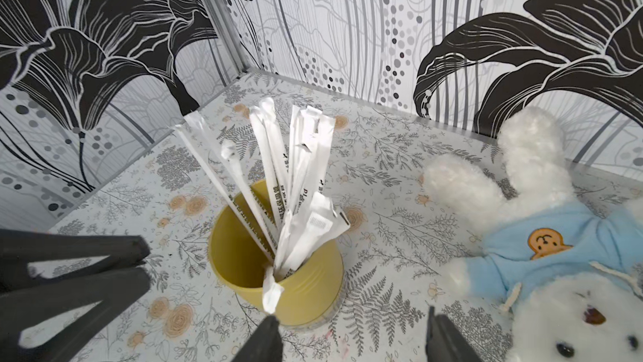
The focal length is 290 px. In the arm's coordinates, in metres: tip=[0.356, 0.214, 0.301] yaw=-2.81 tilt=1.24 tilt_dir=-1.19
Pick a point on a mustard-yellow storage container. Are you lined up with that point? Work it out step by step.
Mustard-yellow storage container: at (303, 282)
Spot straight below the gripper: below the picture
Error right in the picture ≈ -0.065 m
Error up in the picture ≈ 0.081 m
Picture right, in the arm's axes = (cos(yaw), sin(yaw)) = (cos(-2.81), sin(-2.81)) = (-0.946, -0.326)
Picture up, in the arm's axes = (-sin(yaw), cos(yaw)) = (0.326, -0.946)
Move = error right × picture right + error up × picture up = -0.065 × (-0.946, -0.326) + 0.081 × (0.326, -0.946) = (0.088, -0.055) m
Target = tip + move = (0.356, 0.214) + (0.088, -0.055) = (0.444, 0.159) m
Distance to move = √(0.088² + (-0.055)²) = 0.104 m
Lined up (within 0.02 m)? 0.104 ≥ 0.02, so no
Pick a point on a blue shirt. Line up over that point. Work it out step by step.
Blue shirt: at (570, 257)
Spot straight below the gripper: below the picture
Error right in the picture ≈ 0.184 m
Error up in the picture ≈ 0.106 m
Picture right, in the arm's axes = (cos(yaw), sin(yaw)) = (cos(-2.81), sin(-2.81)) = (-0.946, -0.326)
Picture up, in the arm's axes = (-sin(yaw), cos(yaw)) = (0.326, -0.946)
Move = error right × picture right + error up × picture up = 0.184 × (-0.946, -0.326) + 0.106 × (0.326, -0.946) = (-0.140, -0.160) m
Target = tip + move = (0.356, 0.214) + (-0.140, -0.160) = (0.216, 0.054) m
Distance to move = √((-0.140)² + (-0.160)²) = 0.213 m
Lined up before moving (within 0.02 m)? 0.213 ≥ 0.02, so no
